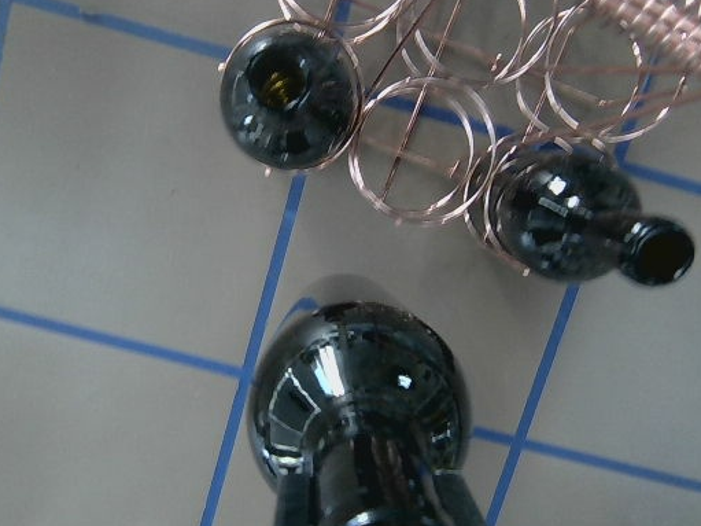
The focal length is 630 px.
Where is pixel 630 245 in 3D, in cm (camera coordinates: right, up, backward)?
(11.4, 0.7, -26.3)

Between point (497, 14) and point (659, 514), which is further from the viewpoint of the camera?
point (659, 514)

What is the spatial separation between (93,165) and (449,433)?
15.18 inches

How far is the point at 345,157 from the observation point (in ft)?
1.610

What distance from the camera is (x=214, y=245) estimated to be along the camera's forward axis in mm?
499

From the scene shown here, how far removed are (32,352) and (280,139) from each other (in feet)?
1.054

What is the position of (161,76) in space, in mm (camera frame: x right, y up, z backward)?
(-143, 141, -475)

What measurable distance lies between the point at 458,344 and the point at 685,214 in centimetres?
20.6

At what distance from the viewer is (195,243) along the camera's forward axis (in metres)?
0.498

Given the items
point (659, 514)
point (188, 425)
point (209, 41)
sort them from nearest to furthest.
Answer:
point (209, 41), point (188, 425), point (659, 514)

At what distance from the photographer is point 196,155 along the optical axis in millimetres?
487

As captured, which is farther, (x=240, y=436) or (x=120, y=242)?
(x=240, y=436)

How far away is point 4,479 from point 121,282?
0.203m

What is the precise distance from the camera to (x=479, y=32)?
1.578 feet

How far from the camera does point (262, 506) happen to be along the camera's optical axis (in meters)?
0.539

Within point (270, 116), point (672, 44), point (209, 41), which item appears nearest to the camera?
point (672, 44)

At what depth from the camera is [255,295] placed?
19.99 inches

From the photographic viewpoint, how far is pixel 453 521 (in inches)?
5.12

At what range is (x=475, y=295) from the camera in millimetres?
516

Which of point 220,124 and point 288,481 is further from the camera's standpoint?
point 220,124

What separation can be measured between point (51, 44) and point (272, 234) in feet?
0.709

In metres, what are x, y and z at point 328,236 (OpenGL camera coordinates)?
(-0.017, 0.021, -0.502)

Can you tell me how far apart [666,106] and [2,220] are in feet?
1.713
